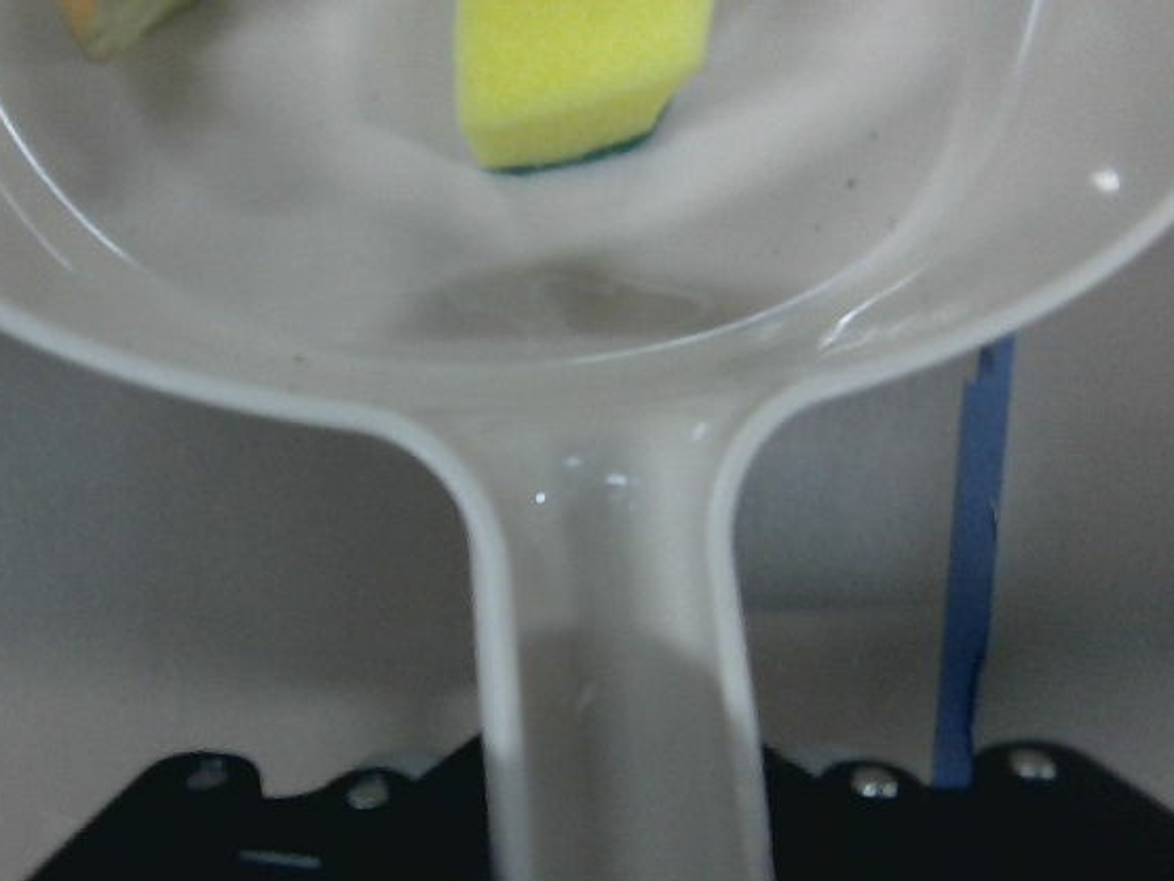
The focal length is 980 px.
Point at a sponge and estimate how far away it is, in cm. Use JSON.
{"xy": [564, 79], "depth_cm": 17.0}
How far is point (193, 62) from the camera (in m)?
0.182
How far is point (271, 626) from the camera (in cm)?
19.4
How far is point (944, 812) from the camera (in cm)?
10.4
